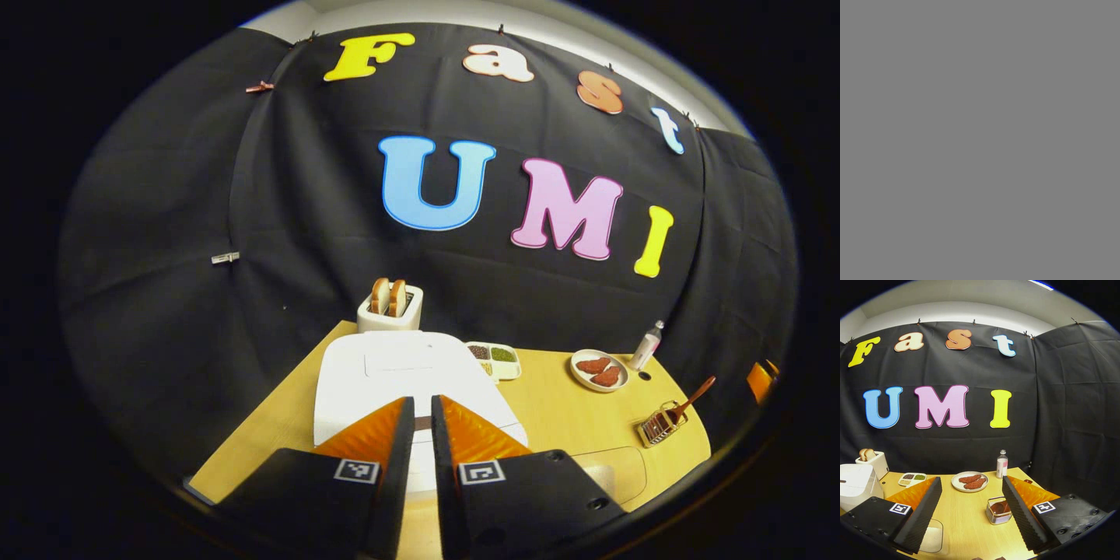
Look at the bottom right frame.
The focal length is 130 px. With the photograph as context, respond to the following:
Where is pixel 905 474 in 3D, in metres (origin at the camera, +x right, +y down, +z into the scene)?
(-0.460, 0.387, 0.606)

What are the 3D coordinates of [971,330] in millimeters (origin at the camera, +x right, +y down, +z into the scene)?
(-63, -925, 850)

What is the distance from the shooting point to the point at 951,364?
796 millimetres

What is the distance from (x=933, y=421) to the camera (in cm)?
77.9

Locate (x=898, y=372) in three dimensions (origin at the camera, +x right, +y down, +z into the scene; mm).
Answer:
(-553, -384, 672)

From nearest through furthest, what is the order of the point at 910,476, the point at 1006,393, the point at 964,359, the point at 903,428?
the point at 910,476
the point at 903,428
the point at 964,359
the point at 1006,393

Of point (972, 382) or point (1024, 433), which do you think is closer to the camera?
point (972, 382)

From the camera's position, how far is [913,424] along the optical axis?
2.411 ft

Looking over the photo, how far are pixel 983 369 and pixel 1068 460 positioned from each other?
104.4 centimetres

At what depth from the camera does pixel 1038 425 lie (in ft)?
3.54

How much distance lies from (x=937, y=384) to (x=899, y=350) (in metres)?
0.47

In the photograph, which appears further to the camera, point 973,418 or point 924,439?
point 973,418

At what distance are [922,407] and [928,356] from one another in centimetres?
42.1

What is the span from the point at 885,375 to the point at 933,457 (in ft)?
2.48

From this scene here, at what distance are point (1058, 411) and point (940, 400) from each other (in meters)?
0.92

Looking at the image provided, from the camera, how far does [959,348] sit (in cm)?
82.3

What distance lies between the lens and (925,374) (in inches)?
28.92

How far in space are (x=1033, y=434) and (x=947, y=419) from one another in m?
0.78

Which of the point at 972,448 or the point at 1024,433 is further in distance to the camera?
the point at 1024,433

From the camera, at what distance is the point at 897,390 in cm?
68.3

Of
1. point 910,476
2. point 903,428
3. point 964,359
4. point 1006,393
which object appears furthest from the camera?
point 1006,393

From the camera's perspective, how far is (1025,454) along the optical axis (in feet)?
3.48

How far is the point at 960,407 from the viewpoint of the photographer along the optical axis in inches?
32.61
